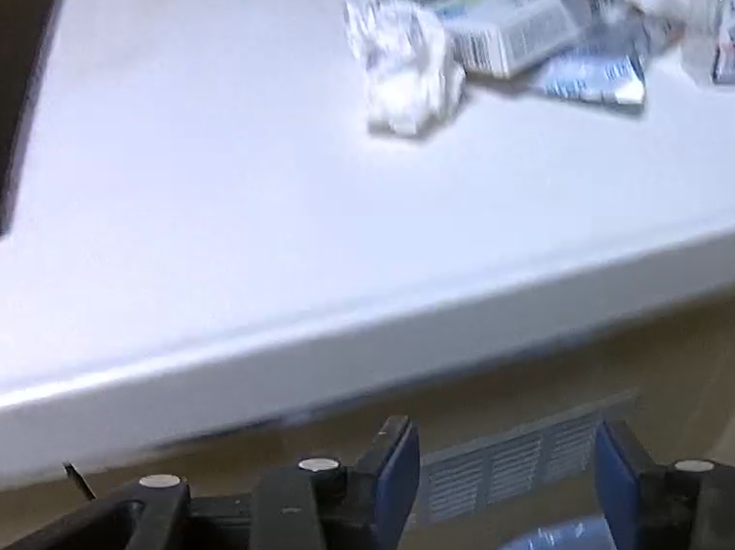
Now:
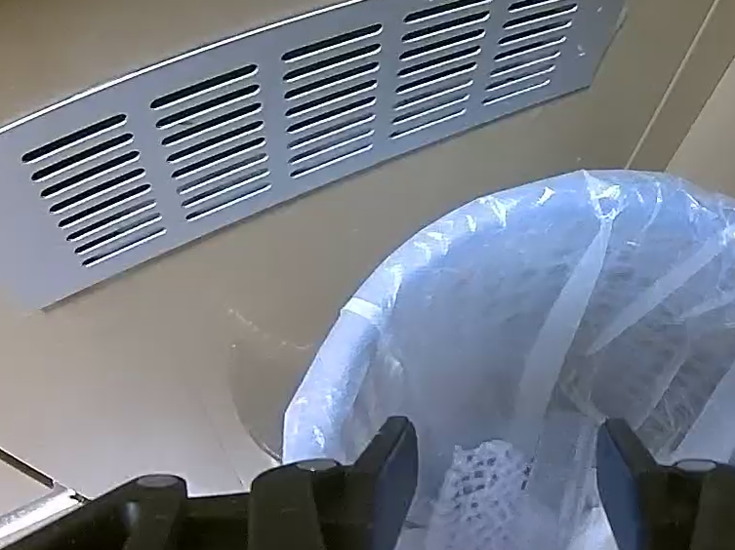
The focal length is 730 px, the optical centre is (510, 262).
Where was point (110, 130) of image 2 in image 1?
hidden
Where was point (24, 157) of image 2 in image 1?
hidden
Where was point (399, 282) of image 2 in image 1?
out of view
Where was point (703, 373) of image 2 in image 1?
out of view
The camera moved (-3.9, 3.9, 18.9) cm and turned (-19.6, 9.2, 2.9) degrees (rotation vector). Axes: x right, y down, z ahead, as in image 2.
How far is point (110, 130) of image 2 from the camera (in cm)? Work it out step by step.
Match in image 1: hidden, so can't triangulate
Depth ≈ 17.0 cm
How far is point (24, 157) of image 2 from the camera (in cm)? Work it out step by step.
Match in image 1: hidden, so can't triangulate
Depth ≈ 15.7 cm
